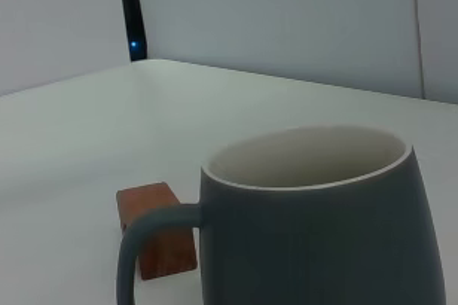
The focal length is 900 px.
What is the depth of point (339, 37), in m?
0.781
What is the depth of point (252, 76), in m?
0.886
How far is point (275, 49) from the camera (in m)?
0.856
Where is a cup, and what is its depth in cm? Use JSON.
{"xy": [323, 281], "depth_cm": 31.2}
